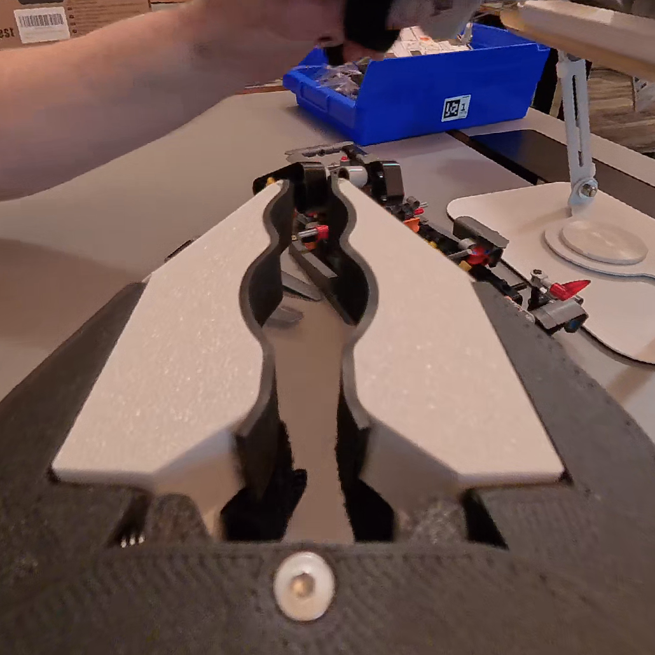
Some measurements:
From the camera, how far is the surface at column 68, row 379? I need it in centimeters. It's roughly 7.6cm from the lens.
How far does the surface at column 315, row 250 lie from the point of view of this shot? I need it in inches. Close to 15.5in.
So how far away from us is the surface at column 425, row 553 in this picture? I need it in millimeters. About 58mm.
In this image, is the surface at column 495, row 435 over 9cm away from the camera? No
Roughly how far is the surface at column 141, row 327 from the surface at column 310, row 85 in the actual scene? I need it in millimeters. Close to 605mm.
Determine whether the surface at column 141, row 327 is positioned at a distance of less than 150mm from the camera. Yes
